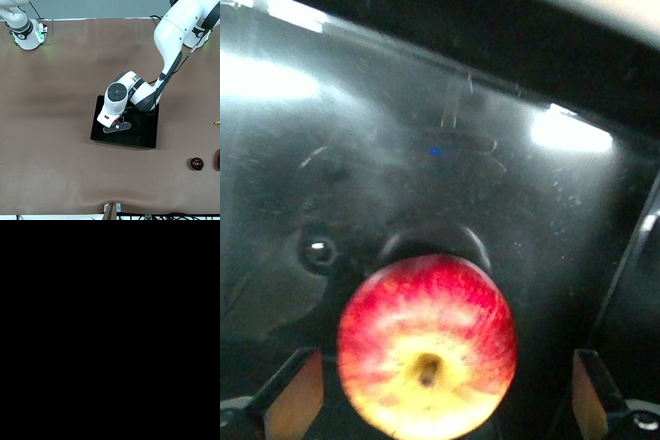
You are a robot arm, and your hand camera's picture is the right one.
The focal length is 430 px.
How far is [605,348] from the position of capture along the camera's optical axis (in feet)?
0.719

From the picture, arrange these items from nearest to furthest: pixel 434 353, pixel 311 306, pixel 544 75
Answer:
1. pixel 434 353
2. pixel 544 75
3. pixel 311 306

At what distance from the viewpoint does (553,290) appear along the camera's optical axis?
22.0 centimetres

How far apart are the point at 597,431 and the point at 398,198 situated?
0.135 meters

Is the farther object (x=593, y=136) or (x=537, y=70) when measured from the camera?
(x=593, y=136)

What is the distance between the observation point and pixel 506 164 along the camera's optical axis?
20.8 cm

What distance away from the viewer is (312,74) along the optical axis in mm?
203

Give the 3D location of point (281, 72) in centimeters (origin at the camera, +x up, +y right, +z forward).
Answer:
(6.9, -7.3, 20.3)

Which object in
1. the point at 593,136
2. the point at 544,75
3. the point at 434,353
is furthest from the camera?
the point at 593,136

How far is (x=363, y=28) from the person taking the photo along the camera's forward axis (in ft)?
0.644

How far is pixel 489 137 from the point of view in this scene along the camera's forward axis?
0.675ft

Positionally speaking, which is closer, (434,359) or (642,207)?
(434,359)

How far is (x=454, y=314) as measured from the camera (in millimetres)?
152

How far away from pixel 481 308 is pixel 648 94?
0.103 metres

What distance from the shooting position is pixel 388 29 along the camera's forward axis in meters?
0.191

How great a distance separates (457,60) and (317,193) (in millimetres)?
93

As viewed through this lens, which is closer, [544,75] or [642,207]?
[544,75]

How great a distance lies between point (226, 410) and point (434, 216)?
0.408 ft

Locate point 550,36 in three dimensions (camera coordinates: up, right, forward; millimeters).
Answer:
(62, 37, 141)

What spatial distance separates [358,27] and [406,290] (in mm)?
123

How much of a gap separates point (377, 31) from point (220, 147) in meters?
0.093

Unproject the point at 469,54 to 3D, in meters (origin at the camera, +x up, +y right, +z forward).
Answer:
(0.072, 0.013, 0.184)

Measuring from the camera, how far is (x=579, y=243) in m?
0.215
